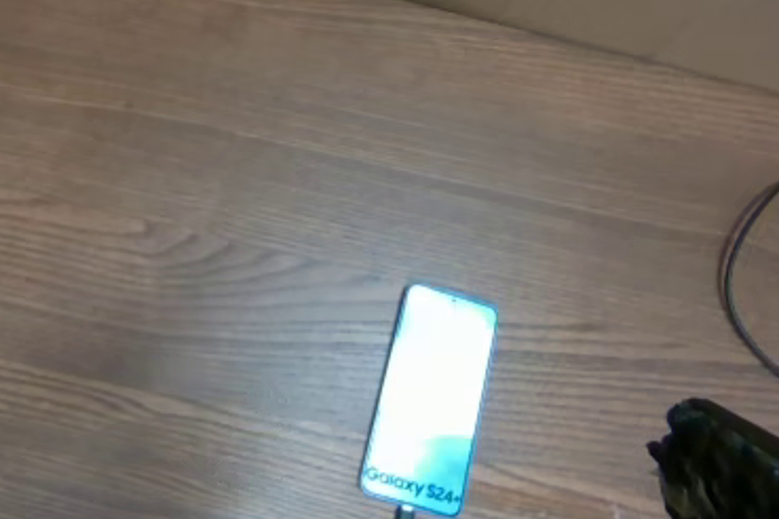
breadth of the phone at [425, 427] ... 8 cm
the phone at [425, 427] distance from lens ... 50 cm
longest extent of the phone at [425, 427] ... 16 cm
